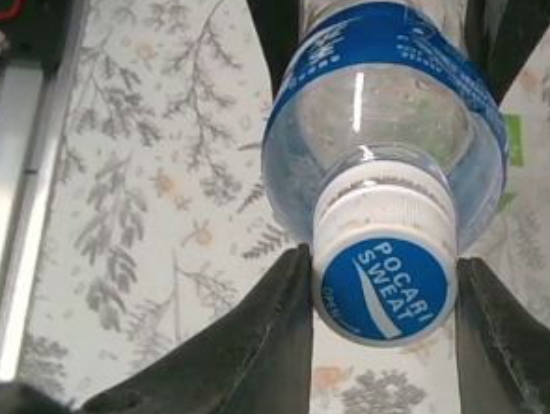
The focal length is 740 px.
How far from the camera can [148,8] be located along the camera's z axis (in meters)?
0.516

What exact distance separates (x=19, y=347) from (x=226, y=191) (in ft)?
0.470

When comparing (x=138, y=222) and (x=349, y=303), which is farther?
(x=138, y=222)

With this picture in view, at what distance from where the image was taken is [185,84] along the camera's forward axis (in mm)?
496

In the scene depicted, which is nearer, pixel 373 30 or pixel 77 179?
pixel 373 30

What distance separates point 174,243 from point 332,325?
1.154ft

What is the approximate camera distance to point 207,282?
1.459 feet

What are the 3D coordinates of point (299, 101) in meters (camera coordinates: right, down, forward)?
(0.006, -0.025, 0.174)

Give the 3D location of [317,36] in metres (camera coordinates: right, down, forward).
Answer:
(0.012, -0.046, 0.195)

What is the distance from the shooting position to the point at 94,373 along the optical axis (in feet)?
1.379

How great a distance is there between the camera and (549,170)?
496 mm

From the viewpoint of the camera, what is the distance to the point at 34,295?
0.434 metres

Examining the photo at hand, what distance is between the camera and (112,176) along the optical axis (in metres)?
0.466

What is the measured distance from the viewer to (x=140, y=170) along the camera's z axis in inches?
18.46

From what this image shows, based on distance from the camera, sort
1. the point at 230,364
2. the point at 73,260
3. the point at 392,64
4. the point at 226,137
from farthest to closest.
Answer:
the point at 226,137
the point at 73,260
the point at 392,64
the point at 230,364

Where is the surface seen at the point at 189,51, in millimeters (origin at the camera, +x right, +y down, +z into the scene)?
(-56, -105, 506)

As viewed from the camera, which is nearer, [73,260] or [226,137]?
[73,260]

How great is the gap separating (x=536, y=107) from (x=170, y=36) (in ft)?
0.866

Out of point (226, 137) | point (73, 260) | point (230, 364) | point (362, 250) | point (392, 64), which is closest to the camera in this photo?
point (230, 364)

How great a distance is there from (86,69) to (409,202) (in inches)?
15.41

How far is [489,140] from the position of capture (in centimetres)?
17.2

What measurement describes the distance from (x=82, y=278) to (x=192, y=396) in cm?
37.3

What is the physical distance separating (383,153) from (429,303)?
35 mm
